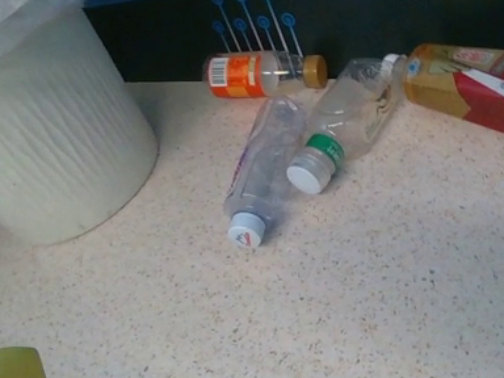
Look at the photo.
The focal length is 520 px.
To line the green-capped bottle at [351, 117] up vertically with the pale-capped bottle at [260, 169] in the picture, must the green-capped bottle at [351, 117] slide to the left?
yes
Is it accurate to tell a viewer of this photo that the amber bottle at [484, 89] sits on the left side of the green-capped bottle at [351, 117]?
no
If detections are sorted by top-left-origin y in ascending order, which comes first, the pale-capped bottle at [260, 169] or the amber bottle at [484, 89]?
the amber bottle
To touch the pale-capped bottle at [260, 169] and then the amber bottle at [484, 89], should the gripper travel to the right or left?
right
